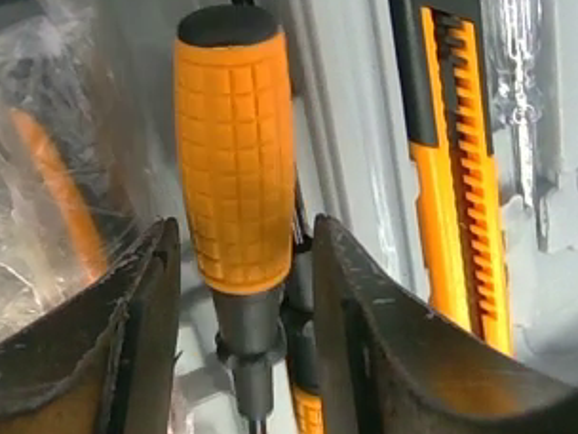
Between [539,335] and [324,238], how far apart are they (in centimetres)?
15.8

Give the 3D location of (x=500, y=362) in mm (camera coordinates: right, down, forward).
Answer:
(23, 15, 83)

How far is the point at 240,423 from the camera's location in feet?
0.611

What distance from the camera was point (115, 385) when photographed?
84mm

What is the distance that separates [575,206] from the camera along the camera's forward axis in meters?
0.225

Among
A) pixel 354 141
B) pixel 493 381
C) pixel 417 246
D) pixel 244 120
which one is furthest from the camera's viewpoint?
pixel 417 246

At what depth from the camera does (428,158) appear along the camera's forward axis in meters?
0.181

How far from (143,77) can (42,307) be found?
5.1cm

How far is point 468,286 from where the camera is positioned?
0.683ft

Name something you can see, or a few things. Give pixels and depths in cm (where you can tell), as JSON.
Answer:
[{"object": "utility knife", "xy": [443, 160], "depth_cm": 18.3}, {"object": "orange-handled screwdriver", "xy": [234, 149], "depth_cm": 13.2}, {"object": "clear tester screwdriver", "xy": [510, 6]}]

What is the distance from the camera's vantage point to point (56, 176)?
0.132 meters

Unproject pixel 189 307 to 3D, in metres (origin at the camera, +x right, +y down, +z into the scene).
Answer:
(-0.024, 0.021, 0.178)

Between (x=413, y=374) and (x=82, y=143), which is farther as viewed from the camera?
(x=82, y=143)

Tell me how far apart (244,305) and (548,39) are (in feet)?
0.354

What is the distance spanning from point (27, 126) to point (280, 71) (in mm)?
45

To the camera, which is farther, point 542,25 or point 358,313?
point 542,25

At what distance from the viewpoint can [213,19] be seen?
0.422ft

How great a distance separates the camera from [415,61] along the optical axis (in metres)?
0.168
